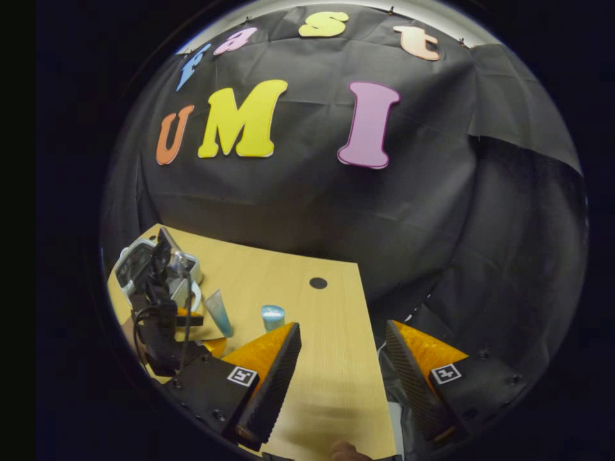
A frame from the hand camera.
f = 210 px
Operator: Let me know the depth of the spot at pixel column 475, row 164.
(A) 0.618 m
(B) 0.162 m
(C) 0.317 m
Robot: A
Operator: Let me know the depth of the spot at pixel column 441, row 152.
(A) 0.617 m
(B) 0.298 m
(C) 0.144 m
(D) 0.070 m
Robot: A
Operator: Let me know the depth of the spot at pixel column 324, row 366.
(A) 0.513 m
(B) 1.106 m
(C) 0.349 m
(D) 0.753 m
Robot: C
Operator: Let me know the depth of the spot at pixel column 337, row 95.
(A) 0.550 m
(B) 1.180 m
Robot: A
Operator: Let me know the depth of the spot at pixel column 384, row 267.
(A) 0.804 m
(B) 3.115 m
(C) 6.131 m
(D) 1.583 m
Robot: A
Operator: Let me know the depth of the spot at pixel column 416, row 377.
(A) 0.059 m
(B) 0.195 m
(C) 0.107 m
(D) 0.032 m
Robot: A
